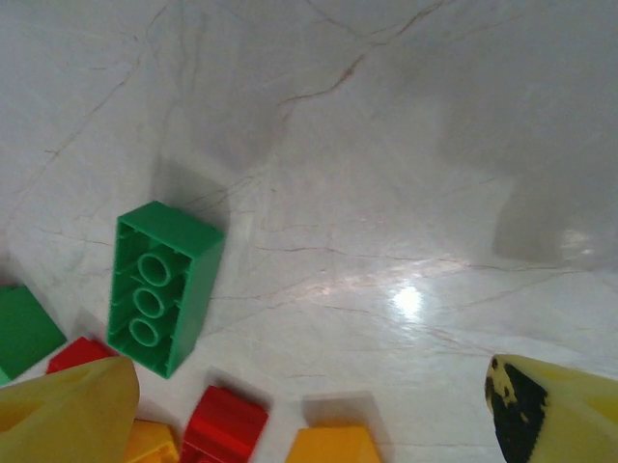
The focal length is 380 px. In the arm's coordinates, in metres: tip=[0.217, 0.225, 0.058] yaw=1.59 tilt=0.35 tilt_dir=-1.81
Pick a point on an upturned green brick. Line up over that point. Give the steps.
Upturned green brick: pixel (159, 285)
Going straight down, the gripper lands at: (355, 285)
Error right in the image ~ -0.065 m
Error up in the image ~ 0.001 m
Image right, in the arm's axes = (cos(yaw), sin(yaw)) = (cos(1.59), sin(1.59)) = (-0.019, 1.000)
Image up, in the arm's axes = (-sin(yaw), cos(yaw)) = (-1.000, -0.019)
Move = error right * image right + error up * image up = -0.065 * (-0.019, 1.000) + 0.001 * (-1.000, -0.019) = (0.000, -0.065) m
Target = tip + move = (0.217, 0.225) + (0.000, -0.065) = (0.217, 0.160) m
Length of the move = sqrt(0.000**2 + (-0.065)**2) = 0.065 m
Lined up before the move (within 0.02 m)? 0.065 >= 0.02, so no
